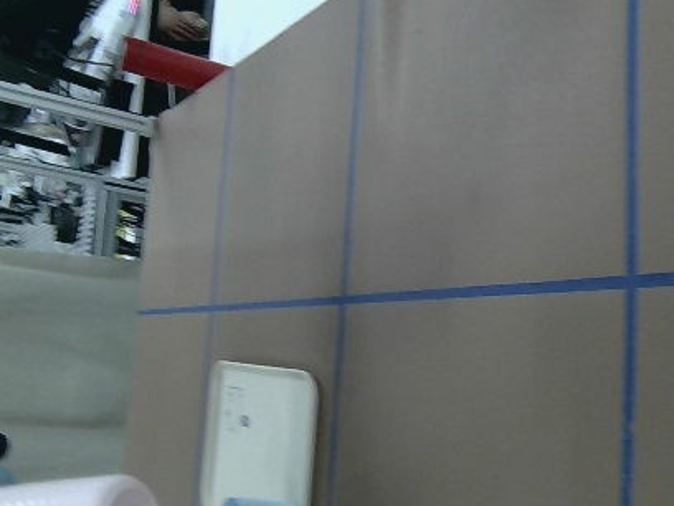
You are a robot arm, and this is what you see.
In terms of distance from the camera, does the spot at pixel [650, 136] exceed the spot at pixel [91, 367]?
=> nope
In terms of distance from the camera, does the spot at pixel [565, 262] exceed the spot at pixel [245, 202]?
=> nope
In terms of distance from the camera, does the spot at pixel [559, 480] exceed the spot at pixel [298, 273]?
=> nope
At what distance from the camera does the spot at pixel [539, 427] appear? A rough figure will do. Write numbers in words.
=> six hundred twenty-four millimetres
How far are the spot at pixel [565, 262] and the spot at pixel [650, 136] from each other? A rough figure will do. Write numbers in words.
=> one hundred twenty millimetres
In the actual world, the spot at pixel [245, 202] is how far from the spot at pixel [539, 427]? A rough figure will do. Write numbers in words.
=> seven hundred ninety-two millimetres
